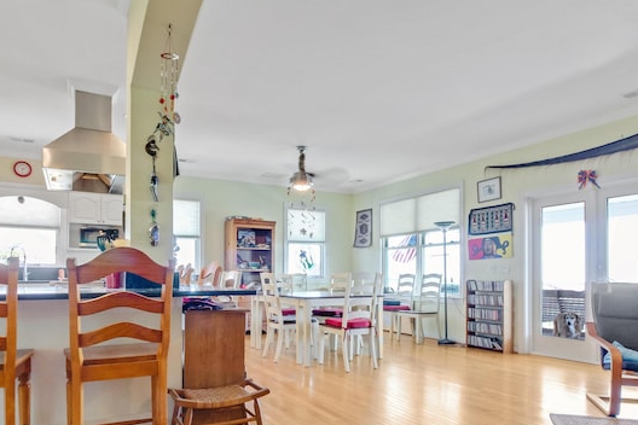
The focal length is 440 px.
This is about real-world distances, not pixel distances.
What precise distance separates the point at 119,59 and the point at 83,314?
2.39 metres

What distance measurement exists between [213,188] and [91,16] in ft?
16.5

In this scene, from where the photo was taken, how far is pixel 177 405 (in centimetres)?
238

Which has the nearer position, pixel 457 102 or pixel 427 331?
pixel 457 102

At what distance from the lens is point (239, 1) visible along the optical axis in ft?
9.19

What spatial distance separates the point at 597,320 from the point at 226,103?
3.95m

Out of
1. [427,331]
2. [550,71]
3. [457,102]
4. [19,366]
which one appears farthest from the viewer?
[427,331]

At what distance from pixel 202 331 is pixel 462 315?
188 inches

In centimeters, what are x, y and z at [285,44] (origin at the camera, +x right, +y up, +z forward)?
(-25, 125, 333)

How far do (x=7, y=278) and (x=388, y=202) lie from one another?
22.7ft

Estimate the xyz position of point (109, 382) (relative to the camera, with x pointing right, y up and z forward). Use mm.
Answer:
(-1174, -951, 2435)

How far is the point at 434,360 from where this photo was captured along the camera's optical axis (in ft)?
16.8

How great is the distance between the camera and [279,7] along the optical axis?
287 centimetres

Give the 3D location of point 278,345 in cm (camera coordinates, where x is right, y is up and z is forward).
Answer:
(-46, -151, 494)

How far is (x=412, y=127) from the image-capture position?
17.4 feet

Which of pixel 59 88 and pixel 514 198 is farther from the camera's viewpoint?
pixel 514 198

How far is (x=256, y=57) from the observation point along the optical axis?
11.6 feet

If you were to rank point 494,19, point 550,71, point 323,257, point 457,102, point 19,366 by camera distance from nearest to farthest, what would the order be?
point 19,366, point 494,19, point 550,71, point 457,102, point 323,257

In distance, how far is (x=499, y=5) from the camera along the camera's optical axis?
2820mm

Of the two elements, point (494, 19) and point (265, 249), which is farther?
point (265, 249)

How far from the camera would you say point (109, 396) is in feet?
7.97

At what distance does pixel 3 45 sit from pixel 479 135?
16.2 feet

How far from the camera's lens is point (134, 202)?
2678mm
